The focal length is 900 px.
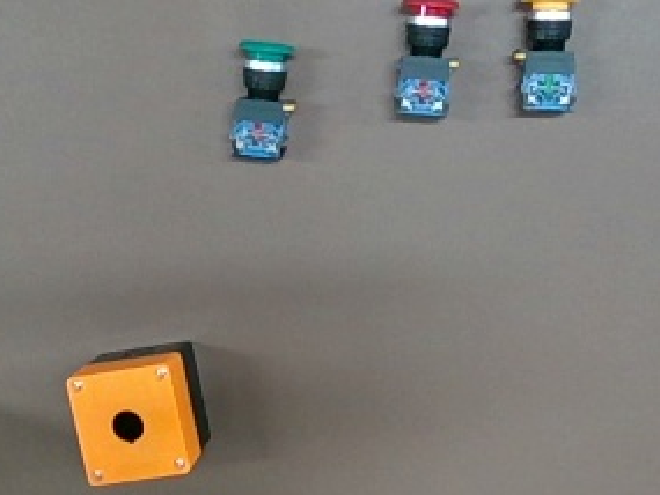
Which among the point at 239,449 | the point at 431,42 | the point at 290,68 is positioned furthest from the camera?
the point at 239,449

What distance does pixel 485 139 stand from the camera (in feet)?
2.017

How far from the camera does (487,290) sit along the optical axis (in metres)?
0.631

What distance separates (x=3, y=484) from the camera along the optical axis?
0.692 metres

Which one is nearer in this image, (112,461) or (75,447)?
(112,461)

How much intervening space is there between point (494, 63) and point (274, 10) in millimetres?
155

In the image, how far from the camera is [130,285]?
65.8 cm

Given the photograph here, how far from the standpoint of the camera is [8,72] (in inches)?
25.31

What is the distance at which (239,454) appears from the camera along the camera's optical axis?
2.198ft

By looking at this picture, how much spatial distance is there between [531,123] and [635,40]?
0.291 feet

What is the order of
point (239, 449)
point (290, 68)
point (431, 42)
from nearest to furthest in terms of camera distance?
point (431, 42) → point (290, 68) → point (239, 449)

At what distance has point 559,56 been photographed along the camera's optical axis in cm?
57.6

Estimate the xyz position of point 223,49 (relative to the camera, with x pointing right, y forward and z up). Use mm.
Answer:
(-73, 625, 137)

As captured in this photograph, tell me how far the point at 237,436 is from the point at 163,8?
31.1 cm

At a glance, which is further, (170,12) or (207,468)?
(207,468)

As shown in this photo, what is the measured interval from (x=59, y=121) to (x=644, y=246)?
421 mm

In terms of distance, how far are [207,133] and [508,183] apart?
213 millimetres

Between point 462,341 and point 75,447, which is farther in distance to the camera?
point 75,447

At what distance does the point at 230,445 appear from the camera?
2.196ft

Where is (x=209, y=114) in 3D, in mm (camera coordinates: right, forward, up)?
(-84, 633, 93)

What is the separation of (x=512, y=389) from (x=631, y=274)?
118mm

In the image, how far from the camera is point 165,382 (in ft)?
1.967

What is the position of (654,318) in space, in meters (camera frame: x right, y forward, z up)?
(0.229, 0.621, -0.050)
